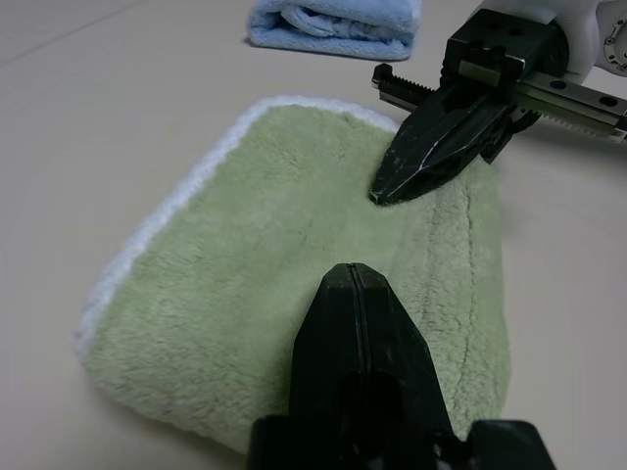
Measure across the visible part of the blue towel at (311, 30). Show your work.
True span: about 14.9 cm
Endpoints: (249, 30), (415, 30)
Span in the image = 415 - 249 = 166 px
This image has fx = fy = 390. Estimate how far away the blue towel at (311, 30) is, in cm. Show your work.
Distance = focal length * true span / span in the image = 390 * 14.9 / 166 = 35.0 cm
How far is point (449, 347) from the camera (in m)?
0.14
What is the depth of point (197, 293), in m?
0.14
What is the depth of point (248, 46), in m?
0.35
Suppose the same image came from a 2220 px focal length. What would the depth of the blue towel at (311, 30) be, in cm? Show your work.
Distance = focal length * true span / span in the image = 2220 * 14.9 / 166 = 199.3 cm
